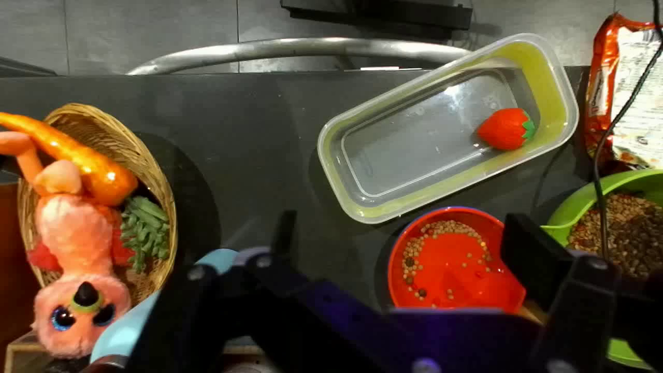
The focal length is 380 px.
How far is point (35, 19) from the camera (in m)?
1.280
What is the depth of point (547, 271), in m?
0.129
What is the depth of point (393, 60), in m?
0.507
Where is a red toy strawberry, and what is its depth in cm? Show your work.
Position in the image: (507, 128)
Edge pixels: (493, 114), (522, 144)
Size in pixels = √((522 - 493)² + (144 - 114)²) = 42 px
Physical size ≈ 4.2 cm
Distance = focal length · physical size / size in pixels = 380 · 4.2 / 42 = 38.0 cm
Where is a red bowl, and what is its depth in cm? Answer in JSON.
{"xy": [484, 288], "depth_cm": 42.5}
